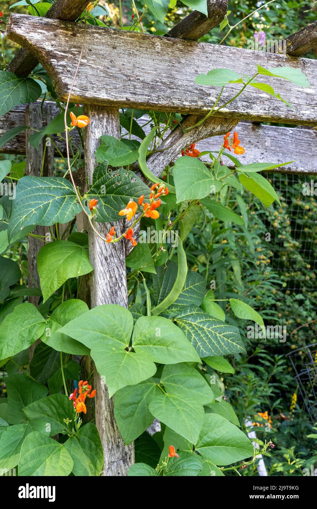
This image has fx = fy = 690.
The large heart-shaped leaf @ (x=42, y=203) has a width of 0.14 m.
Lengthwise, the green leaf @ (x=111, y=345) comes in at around 0.17 m.
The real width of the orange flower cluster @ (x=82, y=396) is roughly 0.05 m.
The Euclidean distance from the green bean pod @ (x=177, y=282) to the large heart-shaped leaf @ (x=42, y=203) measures 0.39 m.
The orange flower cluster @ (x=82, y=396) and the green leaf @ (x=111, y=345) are 0.14 m apart.
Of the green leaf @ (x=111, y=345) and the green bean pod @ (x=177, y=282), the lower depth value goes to the green leaf.
